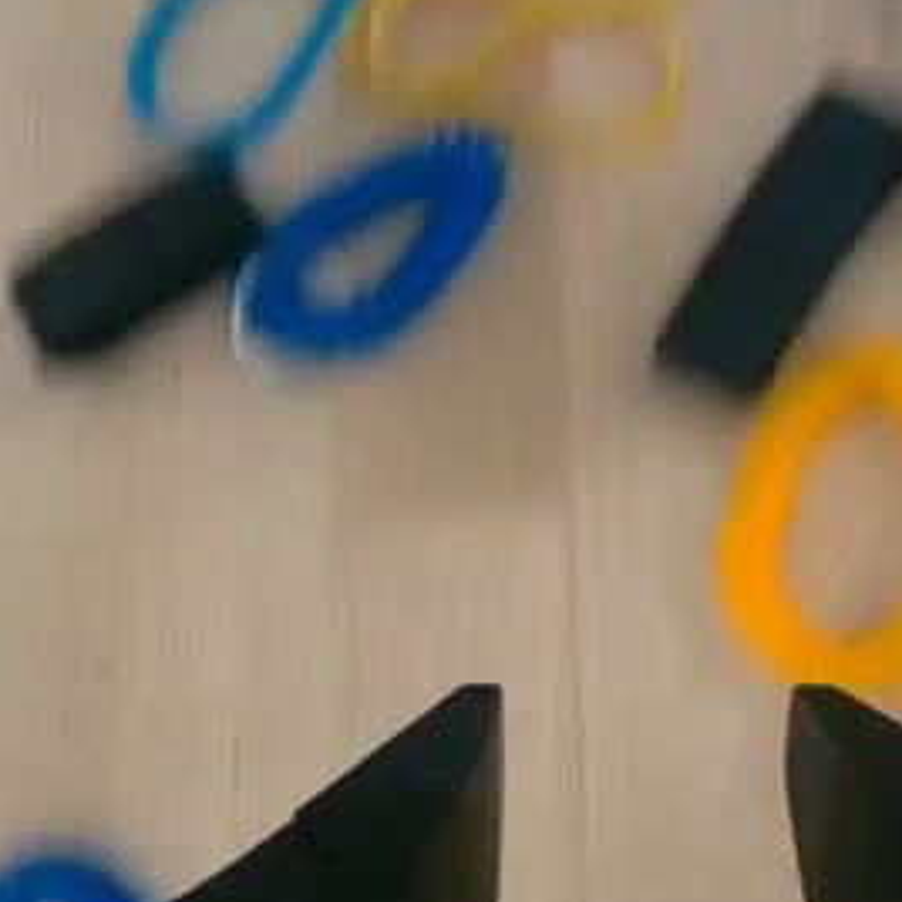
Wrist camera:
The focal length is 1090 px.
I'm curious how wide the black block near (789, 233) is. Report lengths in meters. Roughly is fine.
0.02 m
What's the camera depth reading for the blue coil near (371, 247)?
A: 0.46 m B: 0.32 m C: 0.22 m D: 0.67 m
C
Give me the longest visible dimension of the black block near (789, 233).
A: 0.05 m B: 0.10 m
A
